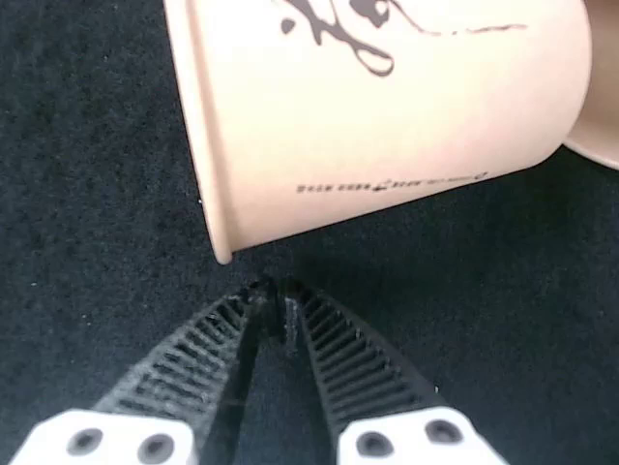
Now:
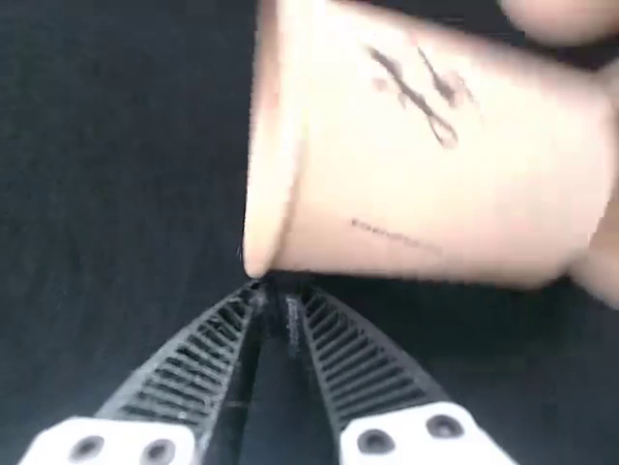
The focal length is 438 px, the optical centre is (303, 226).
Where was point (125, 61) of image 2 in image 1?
[32, 31]
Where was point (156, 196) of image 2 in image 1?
[99, 166]
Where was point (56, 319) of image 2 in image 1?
[37, 312]
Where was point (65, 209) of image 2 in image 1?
[15, 203]
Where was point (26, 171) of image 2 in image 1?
out of view
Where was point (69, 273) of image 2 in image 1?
[36, 265]
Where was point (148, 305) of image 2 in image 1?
[121, 279]
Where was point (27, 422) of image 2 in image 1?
[37, 415]
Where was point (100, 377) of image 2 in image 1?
[93, 358]
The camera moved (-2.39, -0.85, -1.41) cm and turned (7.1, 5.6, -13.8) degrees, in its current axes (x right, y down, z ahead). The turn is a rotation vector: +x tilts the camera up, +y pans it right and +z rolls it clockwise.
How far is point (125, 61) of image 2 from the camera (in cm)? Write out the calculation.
Same point in image 1: (32, 31)
Lens distortion: small
Without the rotation = (32, 31) rotated by (-7.1, -5.6, 13.8) degrees = (37, 20)
Shift in x = 37 - 125 = -88 px
Pixels from centre = 37 - 303 = -266 px
Depth = (focal length * move right - pixels from centre * move ahead) / shift = (438 * (-2.39) - (-266) * (-1.41)) / (-88) = (-1046.82 - 375.06) / (-88) = -1421.88 / (-88) = 16.2 cm
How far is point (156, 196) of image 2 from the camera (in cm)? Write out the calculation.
Same point in image 1: (99, 166)
Lens distortion: small
Without the rotation = (99, 166) rotated by (-7.1, -5.6, 13.8) degrees = (63, 165)
Shift in x = 63 - 156 = -93 px
Pixels from centre = 63 - 303 = -240 px
Depth = (focal length * move right - pixels from centre * move ahead) / shift = (438 * (-2.39) - (-240) * (-1.41)) / (-93) = (-1046.82 - 338.4) / (-93) = -1385.22 / (-93) = 14.9 cm
